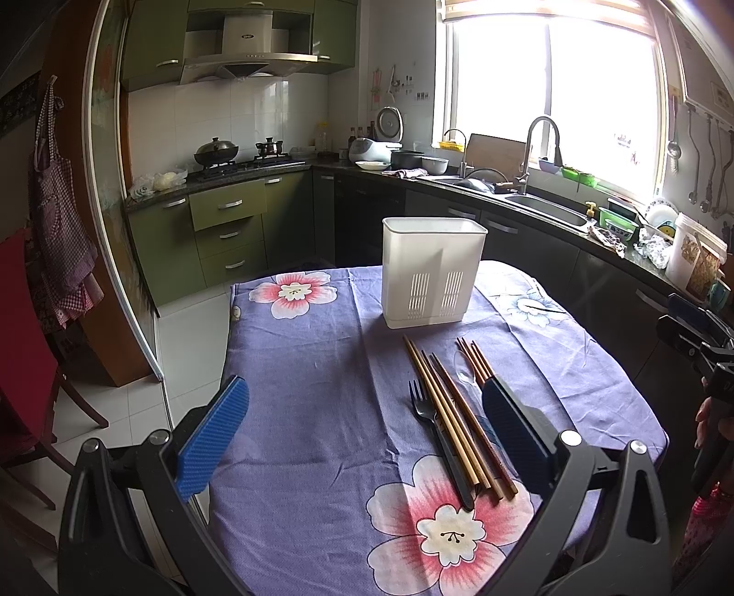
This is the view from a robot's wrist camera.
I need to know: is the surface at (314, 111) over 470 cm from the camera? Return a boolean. false
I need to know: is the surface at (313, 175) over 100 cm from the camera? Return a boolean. true
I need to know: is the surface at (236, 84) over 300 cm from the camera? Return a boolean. false
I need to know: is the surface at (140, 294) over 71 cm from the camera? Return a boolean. true
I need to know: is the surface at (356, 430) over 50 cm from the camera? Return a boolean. false
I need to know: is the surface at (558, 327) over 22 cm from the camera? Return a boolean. true
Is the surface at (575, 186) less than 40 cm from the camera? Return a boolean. false
